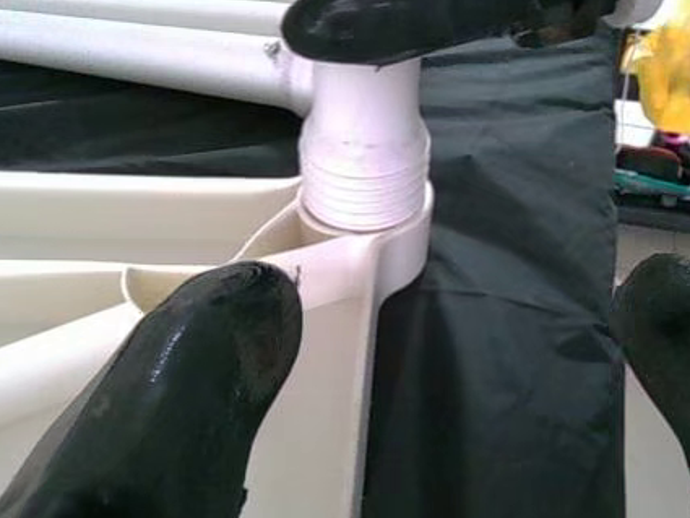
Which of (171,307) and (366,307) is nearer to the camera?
(171,307)

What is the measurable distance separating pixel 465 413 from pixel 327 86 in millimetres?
132

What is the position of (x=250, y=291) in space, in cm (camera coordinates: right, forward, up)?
(-1.2, 8.7, -0.4)

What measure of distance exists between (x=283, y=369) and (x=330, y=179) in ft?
0.516

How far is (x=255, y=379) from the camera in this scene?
85 millimetres

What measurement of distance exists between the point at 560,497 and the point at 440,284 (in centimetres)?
11.1

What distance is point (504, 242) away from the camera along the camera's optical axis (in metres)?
0.323

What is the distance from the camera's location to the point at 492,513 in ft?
0.731

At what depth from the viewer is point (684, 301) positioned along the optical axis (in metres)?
0.079

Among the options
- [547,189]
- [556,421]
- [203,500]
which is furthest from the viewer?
[547,189]

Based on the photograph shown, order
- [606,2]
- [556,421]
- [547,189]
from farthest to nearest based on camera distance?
[547,189] > [556,421] > [606,2]

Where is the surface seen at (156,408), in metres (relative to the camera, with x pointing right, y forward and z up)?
(-0.018, 0.065, -0.014)

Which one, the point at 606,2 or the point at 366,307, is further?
the point at 366,307

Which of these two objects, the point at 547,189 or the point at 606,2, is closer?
the point at 606,2

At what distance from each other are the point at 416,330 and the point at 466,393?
0.038m

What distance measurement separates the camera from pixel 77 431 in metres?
0.064

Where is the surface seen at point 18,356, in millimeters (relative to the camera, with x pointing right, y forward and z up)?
(-102, 217, -31)

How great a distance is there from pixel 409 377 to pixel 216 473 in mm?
200

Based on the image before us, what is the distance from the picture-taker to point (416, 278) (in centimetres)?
30.6

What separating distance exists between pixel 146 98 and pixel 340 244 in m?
0.220

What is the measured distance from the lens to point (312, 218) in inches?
10.35

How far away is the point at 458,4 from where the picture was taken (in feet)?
0.574

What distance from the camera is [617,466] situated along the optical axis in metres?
0.232
